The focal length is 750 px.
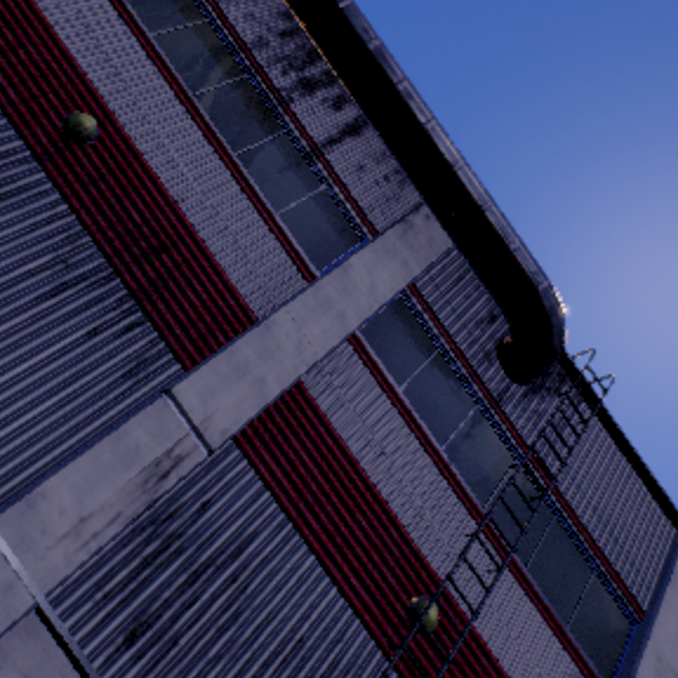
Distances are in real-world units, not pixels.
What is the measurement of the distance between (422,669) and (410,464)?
8.90 feet

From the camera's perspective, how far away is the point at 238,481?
31.6 ft

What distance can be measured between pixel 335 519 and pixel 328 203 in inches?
205

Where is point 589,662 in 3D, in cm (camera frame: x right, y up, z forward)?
(388, -498, 1245)

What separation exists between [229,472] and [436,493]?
11.7 feet

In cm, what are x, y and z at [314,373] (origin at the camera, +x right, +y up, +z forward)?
(-37, -45, 1099)

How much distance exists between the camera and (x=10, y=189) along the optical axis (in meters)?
8.99

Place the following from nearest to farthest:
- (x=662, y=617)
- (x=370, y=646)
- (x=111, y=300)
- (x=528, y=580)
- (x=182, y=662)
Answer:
(x=182, y=662) < (x=111, y=300) < (x=370, y=646) < (x=528, y=580) < (x=662, y=617)

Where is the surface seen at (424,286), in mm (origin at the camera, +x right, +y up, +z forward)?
(1484, 972, 13202)

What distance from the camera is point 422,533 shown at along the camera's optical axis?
11.2m

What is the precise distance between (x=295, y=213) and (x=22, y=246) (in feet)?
14.9

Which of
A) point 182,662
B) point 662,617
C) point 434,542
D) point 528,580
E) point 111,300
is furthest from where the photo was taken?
point 662,617

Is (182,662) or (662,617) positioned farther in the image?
(662,617)

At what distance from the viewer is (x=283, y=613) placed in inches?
371

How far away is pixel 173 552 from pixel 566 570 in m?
7.20

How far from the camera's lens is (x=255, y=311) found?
10.7 metres

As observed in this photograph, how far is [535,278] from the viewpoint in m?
12.8

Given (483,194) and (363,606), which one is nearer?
(363,606)

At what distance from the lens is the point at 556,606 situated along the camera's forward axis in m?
12.6

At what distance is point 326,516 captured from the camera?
10286 mm

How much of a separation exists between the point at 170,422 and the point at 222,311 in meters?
1.92

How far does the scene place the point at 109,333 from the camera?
362 inches

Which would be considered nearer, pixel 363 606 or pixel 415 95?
pixel 363 606
